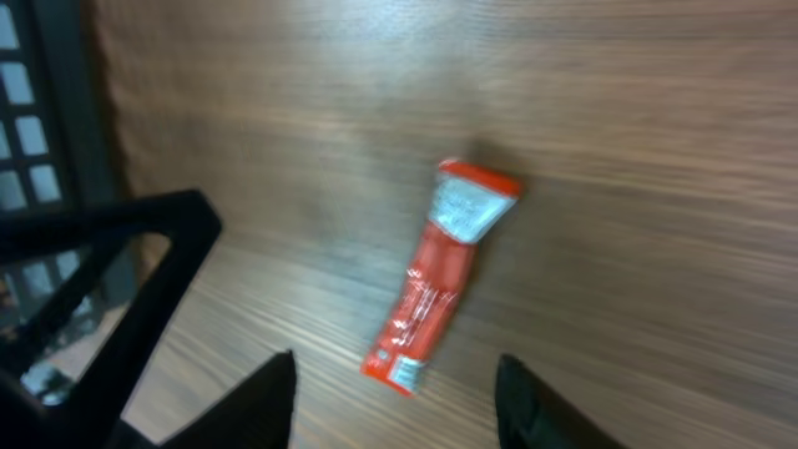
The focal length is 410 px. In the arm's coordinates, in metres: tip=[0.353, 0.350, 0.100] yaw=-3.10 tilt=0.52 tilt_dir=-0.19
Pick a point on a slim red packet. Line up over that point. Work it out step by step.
Slim red packet: at (478, 192)
Spot straight below the gripper: (512, 235)
Error right in the image ≈ -0.013 m
Error up in the image ≈ 0.022 m
Image right, in the arm's axes = (cos(yaw), sin(yaw)) = (cos(-3.10), sin(-3.10)) = (-0.999, -0.042)
Image up, in the arm's axes = (-sin(yaw), cos(yaw)) = (0.042, -0.999)
Move = error right × image right + error up × image up = -0.013 × (-0.999, -0.042) + 0.022 × (0.042, -0.999) = (0.014, -0.021) m
New position = tip + move = (0.353, 0.350) + (0.014, -0.021) = (0.367, 0.329) m
Length of the move = √(0.014² + (-0.021)²) = 0.025 m
Already lined up (within 0.02 m)? 0.025 ≥ 0.02, so no
